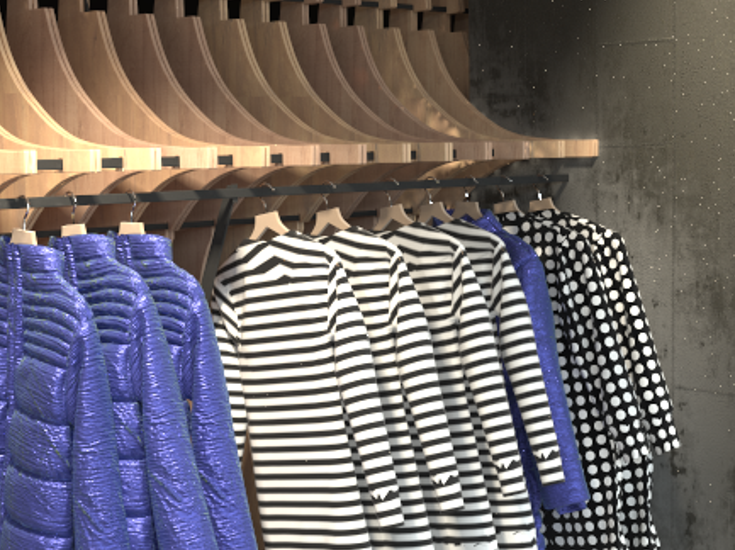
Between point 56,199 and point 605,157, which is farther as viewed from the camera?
point 605,157

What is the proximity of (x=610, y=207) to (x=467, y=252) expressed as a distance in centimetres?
73

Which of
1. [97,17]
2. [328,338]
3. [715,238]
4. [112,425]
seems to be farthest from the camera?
[715,238]

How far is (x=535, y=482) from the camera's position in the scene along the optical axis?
15.4 ft

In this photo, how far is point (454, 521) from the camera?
442 centimetres

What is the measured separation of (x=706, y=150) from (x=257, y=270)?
1.54 metres

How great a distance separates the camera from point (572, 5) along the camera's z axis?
510 centimetres

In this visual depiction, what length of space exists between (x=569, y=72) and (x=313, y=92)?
886 mm

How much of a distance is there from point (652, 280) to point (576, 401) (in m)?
0.52

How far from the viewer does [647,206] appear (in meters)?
4.95

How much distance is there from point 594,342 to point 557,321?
0.16m

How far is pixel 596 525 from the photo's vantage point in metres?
4.71

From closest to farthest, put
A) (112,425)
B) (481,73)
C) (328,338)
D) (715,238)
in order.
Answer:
(112,425) < (328,338) < (715,238) < (481,73)

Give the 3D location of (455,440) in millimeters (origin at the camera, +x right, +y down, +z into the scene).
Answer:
(256, 483, 4392)

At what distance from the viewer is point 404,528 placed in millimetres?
4197

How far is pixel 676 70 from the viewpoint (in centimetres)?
483

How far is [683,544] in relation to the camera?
16.2 feet

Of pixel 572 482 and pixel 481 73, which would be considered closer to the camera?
pixel 572 482

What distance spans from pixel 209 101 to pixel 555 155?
1.14 m

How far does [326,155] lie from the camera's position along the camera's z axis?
4.35 metres

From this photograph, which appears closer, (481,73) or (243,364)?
(243,364)

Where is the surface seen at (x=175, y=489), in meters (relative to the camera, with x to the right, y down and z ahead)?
(-0.45, 0.50, 3.50)

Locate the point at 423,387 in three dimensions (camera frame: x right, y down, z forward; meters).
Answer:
(0.15, 0.31, 4.09)
